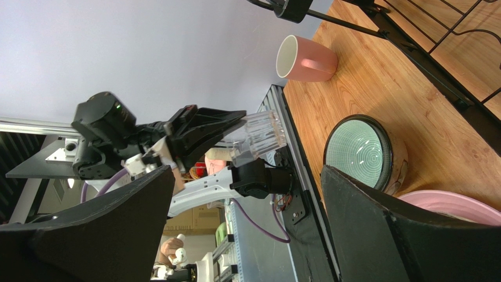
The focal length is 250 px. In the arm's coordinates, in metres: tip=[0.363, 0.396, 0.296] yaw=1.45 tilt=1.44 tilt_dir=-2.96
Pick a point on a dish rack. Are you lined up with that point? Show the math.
Dish rack: at (460, 100)
Going straight down, the gripper lands at: (500, 194)
Gap right in the picture ≈ 0.022 m, after correcting for the viewing angle (in raw pixels, the point is left of the landing spot)
Gap up in the picture ≈ 0.080 m
Picture right, in the arm's axes = (cos(yaw), sin(yaw)) = (cos(1.45), sin(1.45)) = (0.121, 0.993)
Picture up, in the arm's axes = (-sin(yaw), cos(yaw)) = (-0.993, 0.121)
Move = gap right * picture right + gap up * picture up = 0.022 * (0.121, 0.993) + 0.080 * (-0.993, 0.121) = (-0.077, 0.032) m
Goal = tip + move = (0.363, 0.396) + (-0.077, 0.032) = (0.286, 0.428) m
Distance to move = sqrt((-0.077)^2 + 0.032^2) = 0.083 m
Lined up (within 0.02 m)? 0.083 >= 0.02, so no
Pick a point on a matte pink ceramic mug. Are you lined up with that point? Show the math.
Matte pink ceramic mug: at (307, 60)
Going straight down, the gripper lands at: (500, 194)
Gap right in the picture ≈ -0.173 m
Gap up in the picture ≈ 0.262 m
Picture right, in the arm's axes = (cos(yaw), sin(yaw)) = (cos(1.45), sin(1.45)) = (0.121, 0.993)
Picture up, in the arm's axes = (-sin(yaw), cos(yaw)) = (-0.993, 0.121)
Move = gap right * picture right + gap up * picture up = -0.173 * (0.121, 0.993) + 0.262 * (-0.993, 0.121) = (-0.281, -0.140) m
Goal = tip + move = (0.363, 0.396) + (-0.281, -0.140) = (0.082, 0.256) m
Distance to move = sqrt((-0.281)^2 + (-0.140)^2) = 0.314 m
Lined up (within 0.02 m)? 0.314 >= 0.02, so no
